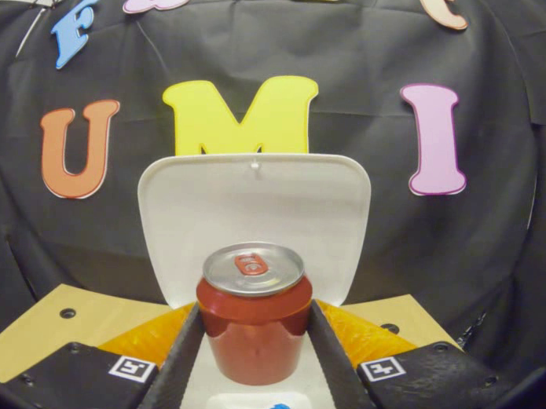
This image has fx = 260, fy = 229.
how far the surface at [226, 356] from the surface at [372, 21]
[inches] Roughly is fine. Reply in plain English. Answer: That's roughly 30 inches.
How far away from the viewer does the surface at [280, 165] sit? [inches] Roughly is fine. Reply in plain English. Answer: Looks like 8 inches.
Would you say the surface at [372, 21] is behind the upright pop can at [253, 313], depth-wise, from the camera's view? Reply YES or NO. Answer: YES
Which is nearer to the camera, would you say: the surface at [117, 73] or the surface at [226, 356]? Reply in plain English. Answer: Should be the surface at [226, 356].
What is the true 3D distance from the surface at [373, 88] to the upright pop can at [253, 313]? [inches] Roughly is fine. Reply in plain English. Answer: ~23 inches
